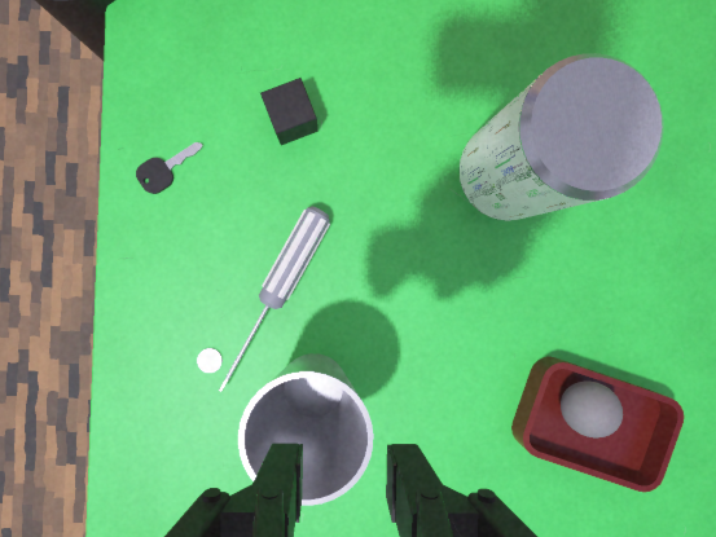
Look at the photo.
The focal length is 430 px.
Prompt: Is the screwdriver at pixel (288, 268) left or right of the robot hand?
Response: left

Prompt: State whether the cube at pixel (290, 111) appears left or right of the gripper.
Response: left

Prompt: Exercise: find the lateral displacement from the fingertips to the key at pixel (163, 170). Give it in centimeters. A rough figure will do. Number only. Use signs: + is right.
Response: -13

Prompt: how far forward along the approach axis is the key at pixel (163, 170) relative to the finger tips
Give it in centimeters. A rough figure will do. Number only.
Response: 17

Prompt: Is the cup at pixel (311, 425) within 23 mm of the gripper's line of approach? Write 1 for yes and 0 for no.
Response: 0

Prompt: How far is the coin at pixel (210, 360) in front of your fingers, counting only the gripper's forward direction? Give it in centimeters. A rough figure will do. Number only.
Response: 17

